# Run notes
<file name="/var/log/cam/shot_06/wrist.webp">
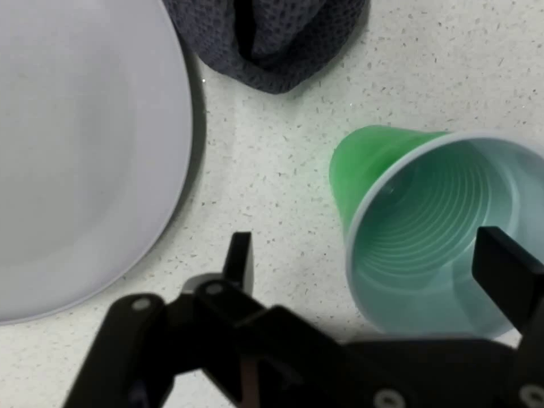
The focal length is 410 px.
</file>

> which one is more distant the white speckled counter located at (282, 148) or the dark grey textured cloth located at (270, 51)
the white speckled counter
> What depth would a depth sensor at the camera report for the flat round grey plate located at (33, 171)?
24.6 centimeters
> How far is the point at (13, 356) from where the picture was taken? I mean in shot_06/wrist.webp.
29.2 centimeters
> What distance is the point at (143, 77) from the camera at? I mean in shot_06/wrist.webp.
22.9 centimeters
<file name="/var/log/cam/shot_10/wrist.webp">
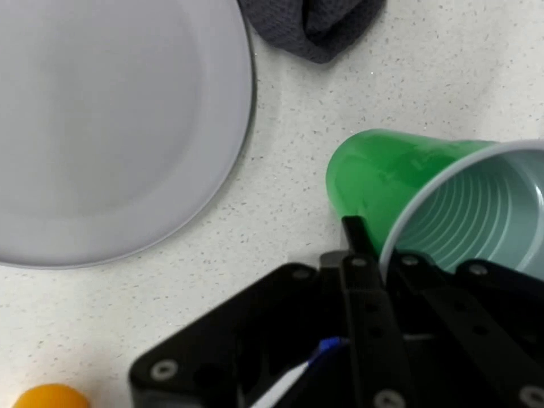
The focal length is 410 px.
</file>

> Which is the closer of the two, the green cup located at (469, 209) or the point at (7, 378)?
the green cup located at (469, 209)
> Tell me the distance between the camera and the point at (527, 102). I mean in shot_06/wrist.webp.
25.9 centimeters
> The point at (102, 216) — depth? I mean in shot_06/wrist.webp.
25.8 centimeters
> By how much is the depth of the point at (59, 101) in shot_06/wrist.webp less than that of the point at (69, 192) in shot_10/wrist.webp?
6.3 centimeters
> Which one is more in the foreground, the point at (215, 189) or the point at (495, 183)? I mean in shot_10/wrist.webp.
the point at (495, 183)
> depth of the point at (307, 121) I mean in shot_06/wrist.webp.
25.3 centimeters
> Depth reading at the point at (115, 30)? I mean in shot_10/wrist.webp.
26.5 centimeters
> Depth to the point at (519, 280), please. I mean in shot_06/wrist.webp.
12.6 centimeters
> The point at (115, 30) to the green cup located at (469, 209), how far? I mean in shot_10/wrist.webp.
23.5 centimeters
